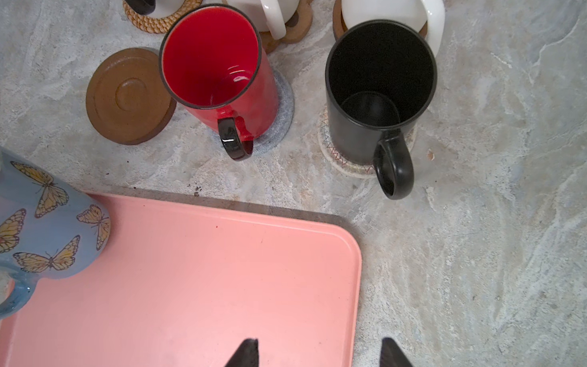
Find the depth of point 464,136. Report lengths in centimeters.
27.9 cm
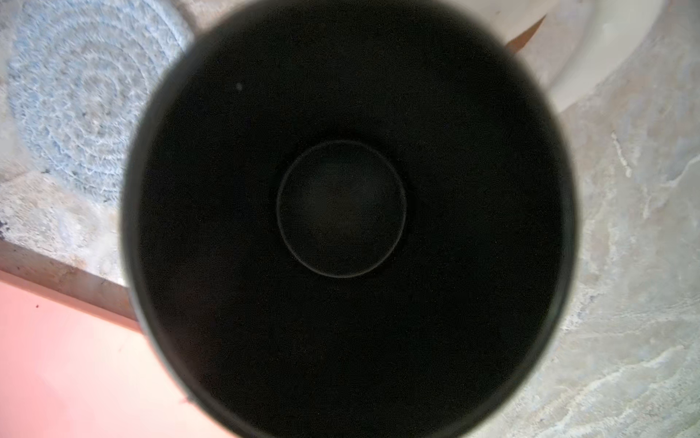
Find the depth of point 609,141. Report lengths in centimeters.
13.9 cm
